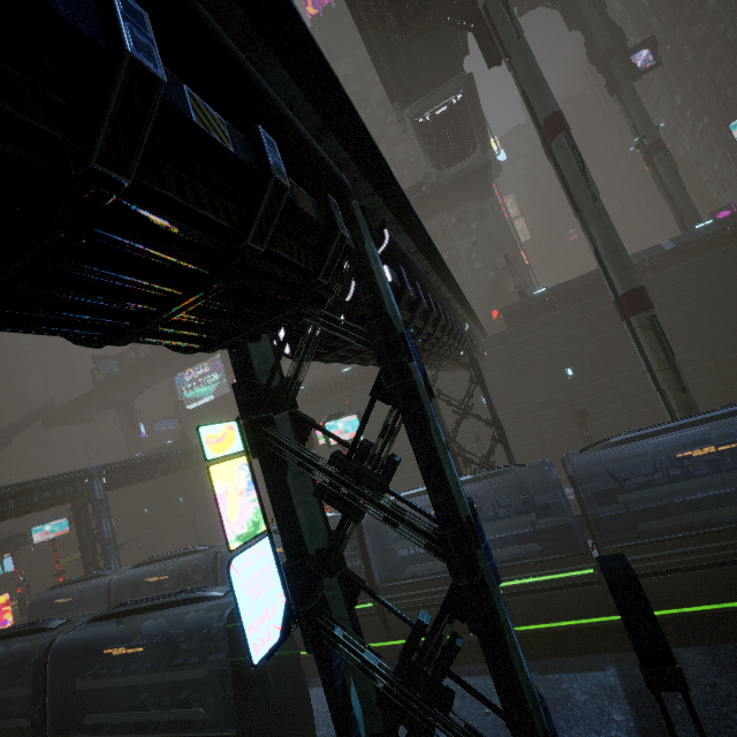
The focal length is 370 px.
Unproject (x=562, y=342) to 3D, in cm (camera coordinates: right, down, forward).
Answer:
(1499, -200, 2847)

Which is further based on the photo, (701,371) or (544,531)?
(701,371)

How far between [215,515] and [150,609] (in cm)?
3145

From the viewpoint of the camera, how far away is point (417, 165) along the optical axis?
44500 mm

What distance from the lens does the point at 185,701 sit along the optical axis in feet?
35.7

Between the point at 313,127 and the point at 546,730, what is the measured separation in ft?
28.6

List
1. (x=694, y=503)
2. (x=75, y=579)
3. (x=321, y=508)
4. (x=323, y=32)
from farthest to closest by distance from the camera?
(x=323, y=32) → (x=75, y=579) → (x=694, y=503) → (x=321, y=508)

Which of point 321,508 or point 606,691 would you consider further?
point 606,691

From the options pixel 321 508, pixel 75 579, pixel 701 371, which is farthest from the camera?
pixel 701 371

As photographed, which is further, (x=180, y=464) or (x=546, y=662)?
(x=180, y=464)

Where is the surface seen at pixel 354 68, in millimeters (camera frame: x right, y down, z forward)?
(-1877, -39126, 48062)

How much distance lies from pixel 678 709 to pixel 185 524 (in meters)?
44.3

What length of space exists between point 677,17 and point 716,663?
68373 millimetres

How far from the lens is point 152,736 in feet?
33.3

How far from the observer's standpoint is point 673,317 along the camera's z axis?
85.3ft

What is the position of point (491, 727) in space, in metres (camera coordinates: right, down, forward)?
(3.59, 10.51, 10.80)

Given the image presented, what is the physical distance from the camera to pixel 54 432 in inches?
2931

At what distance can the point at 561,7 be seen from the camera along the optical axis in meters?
33.2

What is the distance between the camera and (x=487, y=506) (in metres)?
15.8

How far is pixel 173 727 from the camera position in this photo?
10.8 meters

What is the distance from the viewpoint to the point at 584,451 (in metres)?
13.3

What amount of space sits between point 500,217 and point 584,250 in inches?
2011

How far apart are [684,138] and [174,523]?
89.2 metres
